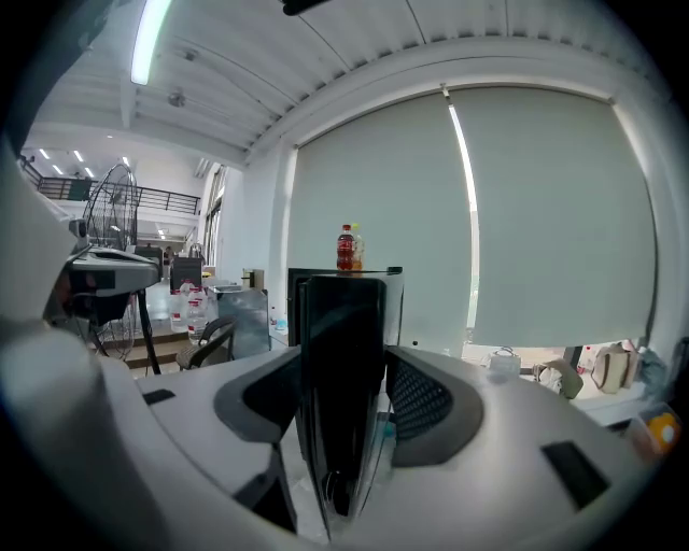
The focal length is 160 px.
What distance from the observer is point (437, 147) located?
3.014 ft

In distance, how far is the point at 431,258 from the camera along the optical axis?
0.986 meters

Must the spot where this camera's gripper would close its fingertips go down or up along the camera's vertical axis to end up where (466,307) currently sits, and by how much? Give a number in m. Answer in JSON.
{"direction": "down", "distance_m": 0.185}

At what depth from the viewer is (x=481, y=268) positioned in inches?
31.98

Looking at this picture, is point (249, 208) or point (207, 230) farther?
point (207, 230)

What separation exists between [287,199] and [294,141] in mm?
814

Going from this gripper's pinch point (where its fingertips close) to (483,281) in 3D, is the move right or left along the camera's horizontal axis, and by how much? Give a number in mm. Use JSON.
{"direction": "right", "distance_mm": 821}

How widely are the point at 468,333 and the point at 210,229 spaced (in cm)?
700.0

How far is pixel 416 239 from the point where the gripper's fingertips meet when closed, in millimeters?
1074

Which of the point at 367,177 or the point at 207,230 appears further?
the point at 207,230

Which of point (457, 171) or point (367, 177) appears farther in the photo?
point (367, 177)

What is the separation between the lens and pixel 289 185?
1.772 metres

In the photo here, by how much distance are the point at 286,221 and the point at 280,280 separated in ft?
2.260

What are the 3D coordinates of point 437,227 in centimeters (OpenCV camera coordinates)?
(58.3, -26.6, 96.0)

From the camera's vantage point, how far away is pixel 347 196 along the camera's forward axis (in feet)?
4.432

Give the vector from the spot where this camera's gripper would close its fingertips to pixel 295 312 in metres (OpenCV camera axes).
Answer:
(-0.177, 0.103, 0.443)

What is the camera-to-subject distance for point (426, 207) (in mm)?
992

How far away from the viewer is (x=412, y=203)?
1.045m

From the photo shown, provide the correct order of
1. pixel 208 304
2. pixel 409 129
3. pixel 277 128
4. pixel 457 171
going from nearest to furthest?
pixel 457 171 < pixel 409 129 < pixel 208 304 < pixel 277 128

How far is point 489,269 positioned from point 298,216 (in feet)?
5.773

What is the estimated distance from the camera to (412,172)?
3.391 ft

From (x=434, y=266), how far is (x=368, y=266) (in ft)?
1.563

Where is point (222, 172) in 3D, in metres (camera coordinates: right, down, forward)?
(-4.470, -3.428, 4.442)

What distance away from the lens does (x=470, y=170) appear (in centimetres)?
81.3

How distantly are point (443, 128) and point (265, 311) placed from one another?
7.600ft

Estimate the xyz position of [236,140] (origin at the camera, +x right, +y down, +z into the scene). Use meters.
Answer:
(-1.740, -2.007, 1.842)

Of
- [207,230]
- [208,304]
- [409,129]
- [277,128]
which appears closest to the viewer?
[409,129]
